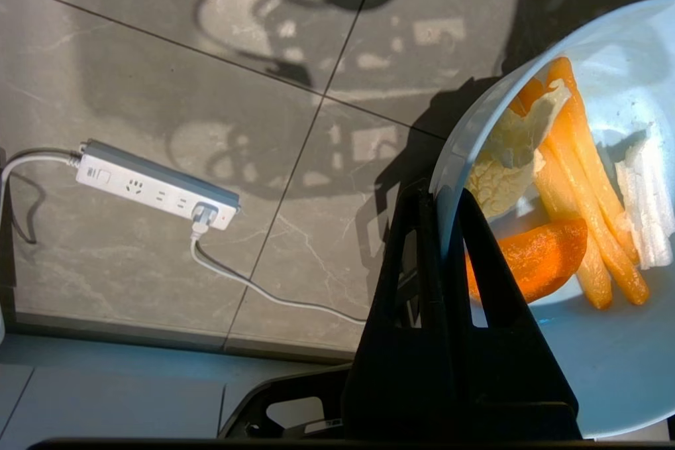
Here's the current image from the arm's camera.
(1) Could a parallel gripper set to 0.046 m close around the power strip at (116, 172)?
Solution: no
